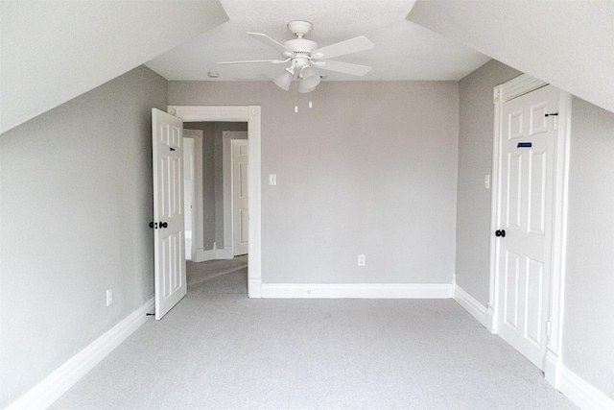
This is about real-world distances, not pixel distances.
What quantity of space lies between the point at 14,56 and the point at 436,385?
2723 millimetres

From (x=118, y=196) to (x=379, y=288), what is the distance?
110 inches

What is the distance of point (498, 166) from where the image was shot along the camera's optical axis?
3129 millimetres

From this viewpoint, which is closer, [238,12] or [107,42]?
[107,42]

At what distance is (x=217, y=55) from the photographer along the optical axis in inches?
126

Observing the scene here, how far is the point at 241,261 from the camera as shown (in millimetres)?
5941

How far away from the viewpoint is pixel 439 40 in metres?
2.87

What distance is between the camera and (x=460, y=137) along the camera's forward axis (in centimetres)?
398

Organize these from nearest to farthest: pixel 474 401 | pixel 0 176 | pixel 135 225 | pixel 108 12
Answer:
pixel 108 12, pixel 0 176, pixel 474 401, pixel 135 225

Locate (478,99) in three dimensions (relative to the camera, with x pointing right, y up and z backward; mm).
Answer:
(1645, 1014, -3527)

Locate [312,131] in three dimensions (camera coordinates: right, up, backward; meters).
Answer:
(0.06, 0.82, -4.06)

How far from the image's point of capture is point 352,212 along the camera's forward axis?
4.12 metres

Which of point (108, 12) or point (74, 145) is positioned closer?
point (108, 12)

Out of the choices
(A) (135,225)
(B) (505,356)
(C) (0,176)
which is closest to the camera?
(C) (0,176)

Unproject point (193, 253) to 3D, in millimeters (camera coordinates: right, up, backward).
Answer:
(-1849, -796, -5973)

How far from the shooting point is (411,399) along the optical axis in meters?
2.20

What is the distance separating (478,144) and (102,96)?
3275 millimetres

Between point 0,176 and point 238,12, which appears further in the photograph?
point 238,12

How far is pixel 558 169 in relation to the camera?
2.36 meters

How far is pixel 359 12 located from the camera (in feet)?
7.75

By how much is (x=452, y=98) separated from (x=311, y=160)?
168cm

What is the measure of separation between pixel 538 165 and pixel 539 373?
143cm

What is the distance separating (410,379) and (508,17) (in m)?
2.15
